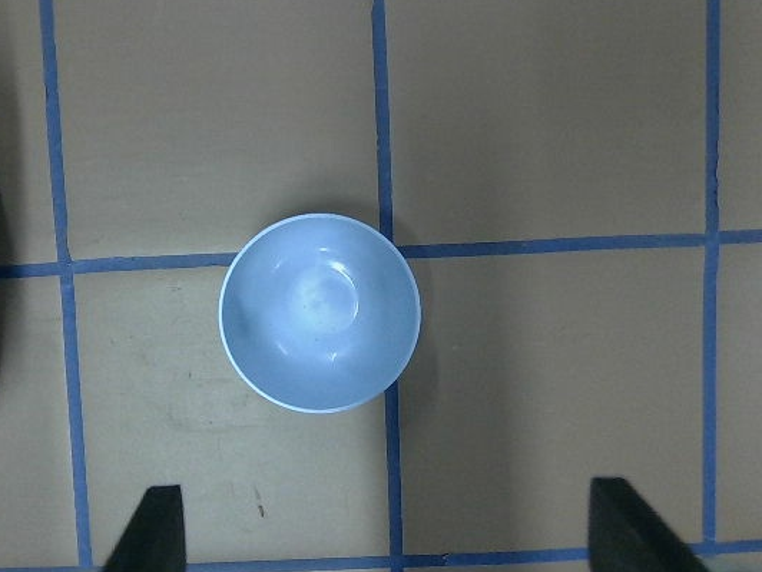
Input: The blue bowl near (318, 304) closer than 20 cm to the fingertips?
Output: No.
